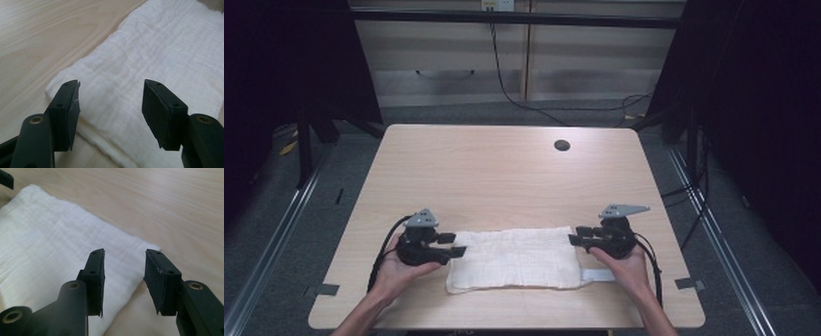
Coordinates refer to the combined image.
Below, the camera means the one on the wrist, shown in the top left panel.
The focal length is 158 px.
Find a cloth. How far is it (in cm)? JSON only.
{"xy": [168, 64], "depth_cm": 18.4}
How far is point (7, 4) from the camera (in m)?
0.18
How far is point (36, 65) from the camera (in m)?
0.15
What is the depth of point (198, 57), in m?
0.20
